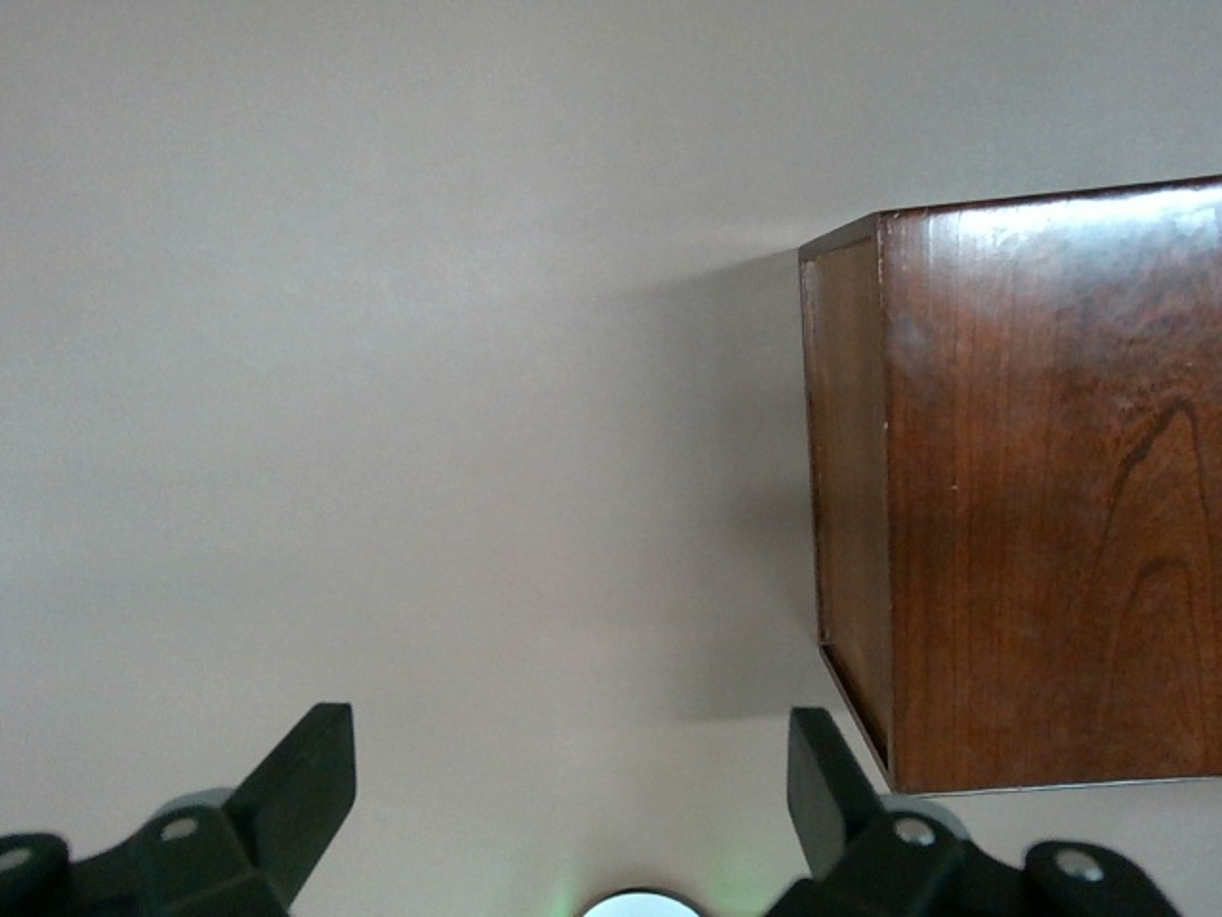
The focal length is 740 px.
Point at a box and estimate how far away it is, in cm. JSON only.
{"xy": [1041, 480], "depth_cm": 40.6}
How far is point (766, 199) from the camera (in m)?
0.583
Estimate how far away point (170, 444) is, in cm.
64.4
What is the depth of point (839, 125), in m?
0.570
